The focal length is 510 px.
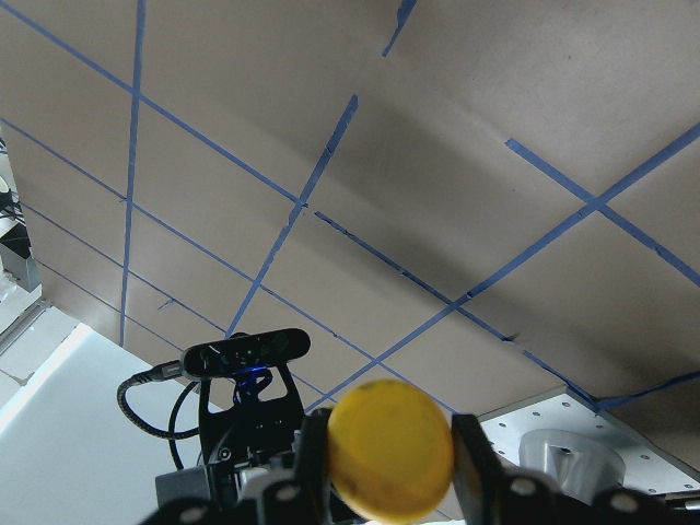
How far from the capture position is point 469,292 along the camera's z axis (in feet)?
2.100

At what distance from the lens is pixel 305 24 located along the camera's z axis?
46.2 centimetres

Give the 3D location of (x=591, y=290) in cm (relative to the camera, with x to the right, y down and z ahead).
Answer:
(26.1, 3.0, 55.5)

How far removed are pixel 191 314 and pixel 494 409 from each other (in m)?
0.614

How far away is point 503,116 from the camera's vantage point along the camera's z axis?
1.474ft

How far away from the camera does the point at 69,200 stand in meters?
0.895

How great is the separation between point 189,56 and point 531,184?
379 millimetres

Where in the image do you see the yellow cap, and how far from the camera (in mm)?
(392, 450), 138 mm

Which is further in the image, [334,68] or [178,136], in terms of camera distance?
[178,136]

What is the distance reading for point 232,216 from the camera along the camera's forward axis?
72.9cm

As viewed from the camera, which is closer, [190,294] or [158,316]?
[190,294]

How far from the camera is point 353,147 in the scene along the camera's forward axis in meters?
0.544

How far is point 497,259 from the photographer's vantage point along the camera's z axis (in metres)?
0.579

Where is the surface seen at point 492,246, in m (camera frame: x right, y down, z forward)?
(0.156, -0.018, 0.567)

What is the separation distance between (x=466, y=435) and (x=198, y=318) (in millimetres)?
969

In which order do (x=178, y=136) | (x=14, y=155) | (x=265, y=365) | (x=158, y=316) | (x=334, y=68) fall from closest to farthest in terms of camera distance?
(x=265, y=365), (x=334, y=68), (x=178, y=136), (x=14, y=155), (x=158, y=316)

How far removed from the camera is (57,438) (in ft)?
5.912

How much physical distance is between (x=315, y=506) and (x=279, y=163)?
1.746 ft
